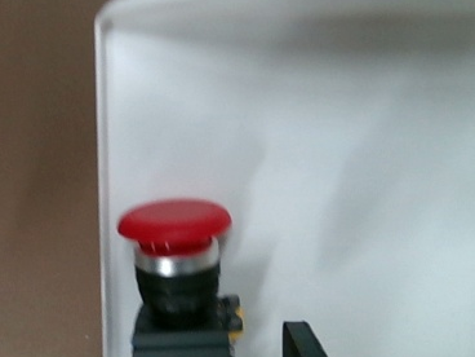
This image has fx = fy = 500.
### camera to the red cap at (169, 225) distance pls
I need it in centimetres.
22.0 centimetres

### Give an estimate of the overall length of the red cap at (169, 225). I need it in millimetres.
50 millimetres

